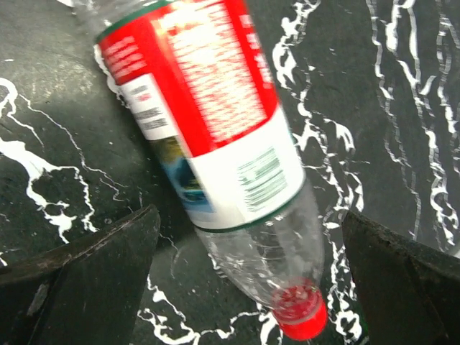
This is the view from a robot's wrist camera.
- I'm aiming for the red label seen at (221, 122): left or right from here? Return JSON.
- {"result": "left"}
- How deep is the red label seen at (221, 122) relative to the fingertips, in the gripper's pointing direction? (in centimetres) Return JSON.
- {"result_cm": 0.9}
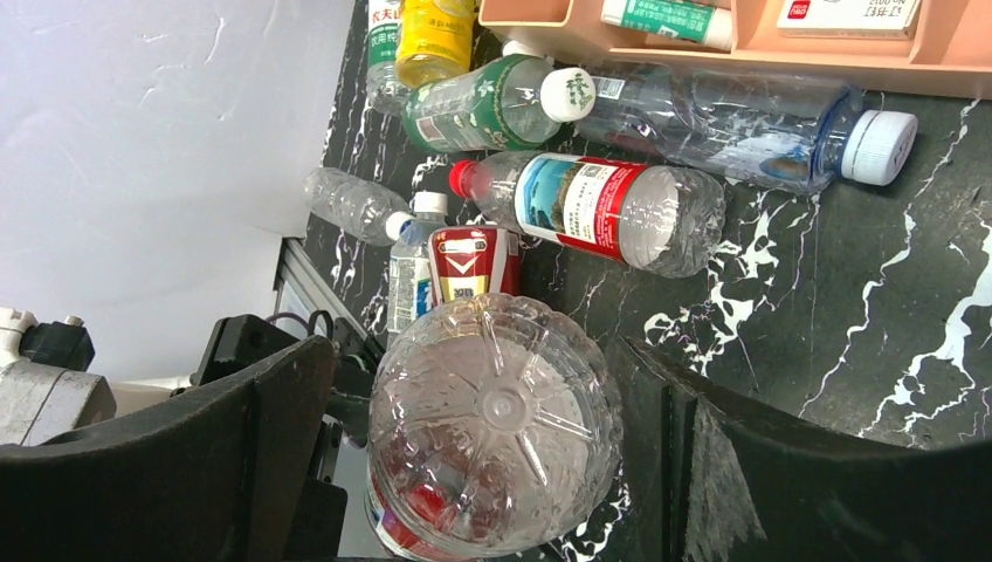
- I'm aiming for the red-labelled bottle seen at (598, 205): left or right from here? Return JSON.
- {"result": "right"}
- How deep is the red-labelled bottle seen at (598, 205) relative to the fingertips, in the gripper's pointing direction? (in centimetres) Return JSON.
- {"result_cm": 14.8}
